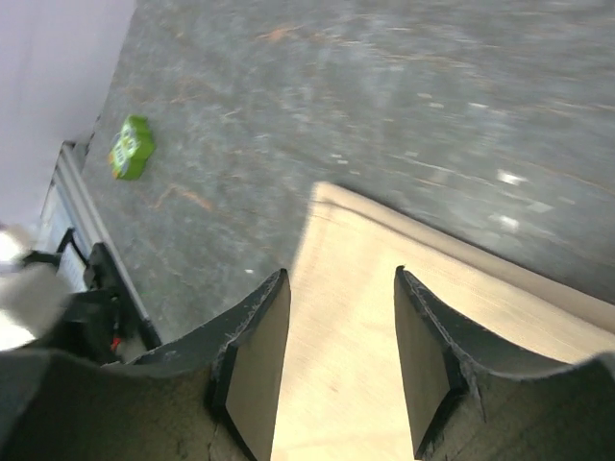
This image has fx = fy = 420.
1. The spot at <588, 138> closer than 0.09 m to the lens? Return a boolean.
false
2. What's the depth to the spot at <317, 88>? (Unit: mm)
314 mm
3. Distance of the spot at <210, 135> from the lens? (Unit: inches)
16.1 in
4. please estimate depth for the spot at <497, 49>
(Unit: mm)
221 mm
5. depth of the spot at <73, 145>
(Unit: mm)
675 mm
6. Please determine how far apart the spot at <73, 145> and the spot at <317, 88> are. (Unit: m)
0.516 m
